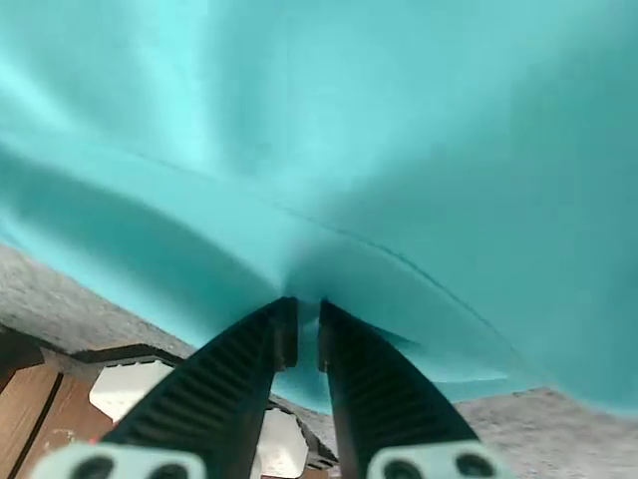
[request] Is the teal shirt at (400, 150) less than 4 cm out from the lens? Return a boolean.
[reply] False
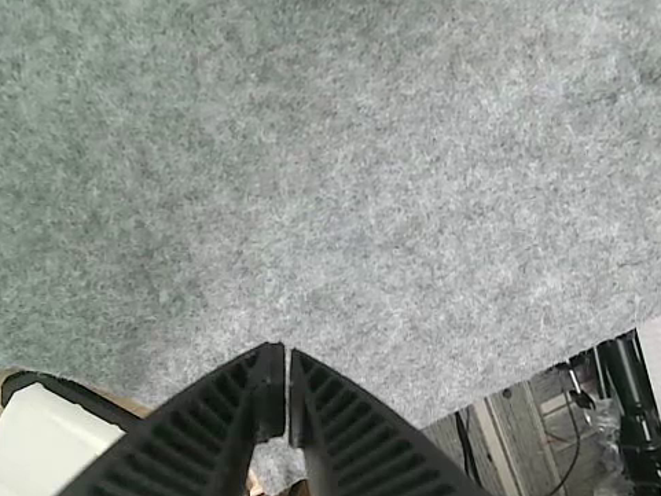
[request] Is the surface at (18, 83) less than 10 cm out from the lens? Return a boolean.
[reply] False
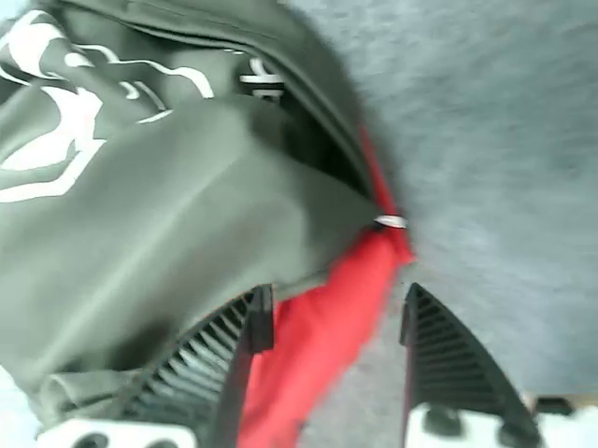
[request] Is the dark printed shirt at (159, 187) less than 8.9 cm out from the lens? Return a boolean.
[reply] False
